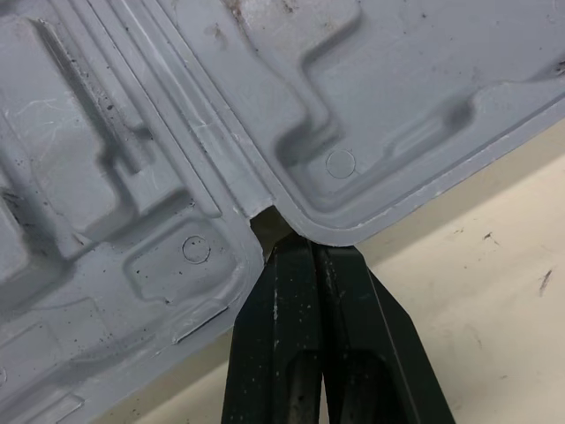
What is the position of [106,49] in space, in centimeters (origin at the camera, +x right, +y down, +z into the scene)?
(-4.7, -4.4, 8.9)

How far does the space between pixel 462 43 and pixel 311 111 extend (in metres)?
0.049

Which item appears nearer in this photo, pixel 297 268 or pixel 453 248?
pixel 297 268

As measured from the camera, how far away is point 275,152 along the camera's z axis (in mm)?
86

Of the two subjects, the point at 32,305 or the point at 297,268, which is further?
the point at 32,305

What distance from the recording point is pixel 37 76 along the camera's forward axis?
9.2cm

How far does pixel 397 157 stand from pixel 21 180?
0.355ft

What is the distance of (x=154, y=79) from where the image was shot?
0.087 meters

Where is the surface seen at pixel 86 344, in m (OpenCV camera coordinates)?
(-0.058, 0.038, 0.100)

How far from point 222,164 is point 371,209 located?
3.7 cm

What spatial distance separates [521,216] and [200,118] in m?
0.095

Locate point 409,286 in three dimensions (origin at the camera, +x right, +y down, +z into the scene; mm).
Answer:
(37, 21, 101)

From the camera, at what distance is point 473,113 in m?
0.083

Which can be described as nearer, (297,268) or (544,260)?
(297,268)

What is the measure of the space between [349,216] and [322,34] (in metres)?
0.055

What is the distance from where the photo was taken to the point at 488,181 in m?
0.101

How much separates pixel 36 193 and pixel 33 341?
44 millimetres

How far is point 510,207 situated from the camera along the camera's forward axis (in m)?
0.100

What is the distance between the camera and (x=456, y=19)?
0.099 meters

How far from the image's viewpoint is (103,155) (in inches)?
3.53

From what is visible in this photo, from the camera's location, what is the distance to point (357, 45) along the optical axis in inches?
3.88
